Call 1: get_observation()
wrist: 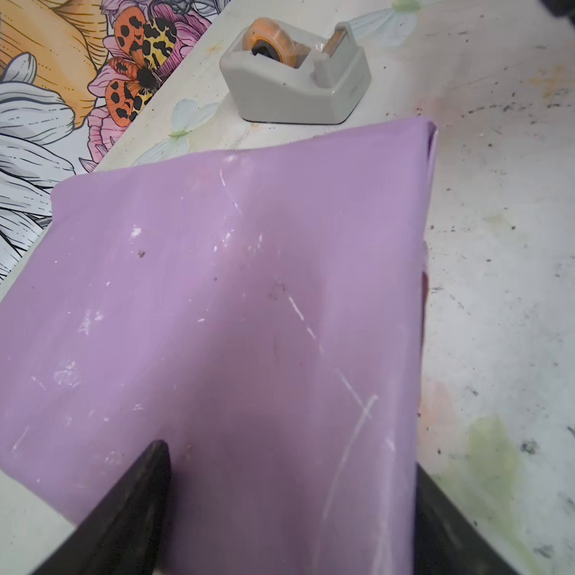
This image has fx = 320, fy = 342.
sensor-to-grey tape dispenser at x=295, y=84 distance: 10 inches.
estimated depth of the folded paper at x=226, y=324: 4 inches.
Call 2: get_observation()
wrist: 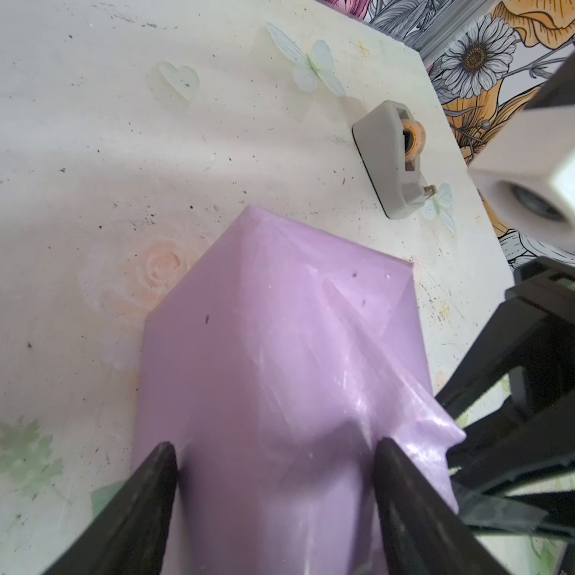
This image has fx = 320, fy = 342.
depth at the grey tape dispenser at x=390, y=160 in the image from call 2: 14 inches.
